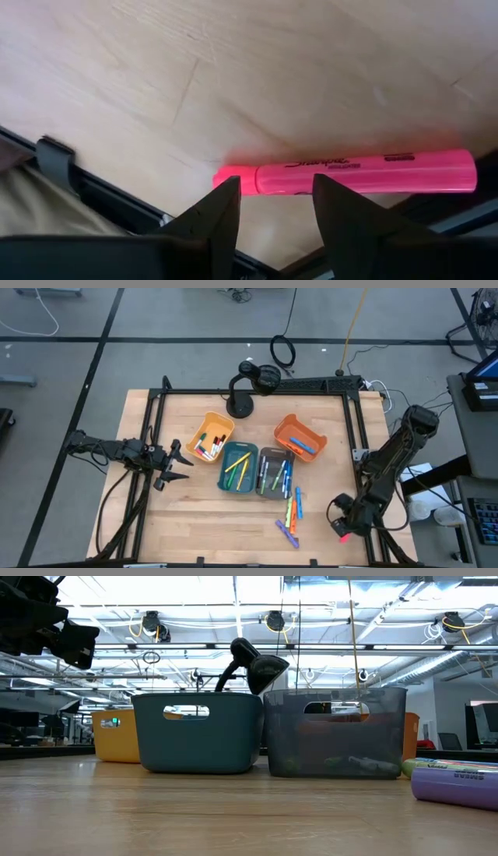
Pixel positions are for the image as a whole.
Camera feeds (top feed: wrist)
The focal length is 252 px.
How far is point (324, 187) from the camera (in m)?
0.091
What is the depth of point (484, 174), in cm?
11.5
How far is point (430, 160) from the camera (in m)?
0.110
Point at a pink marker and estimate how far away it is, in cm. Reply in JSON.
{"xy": [350, 175], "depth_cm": 11.9}
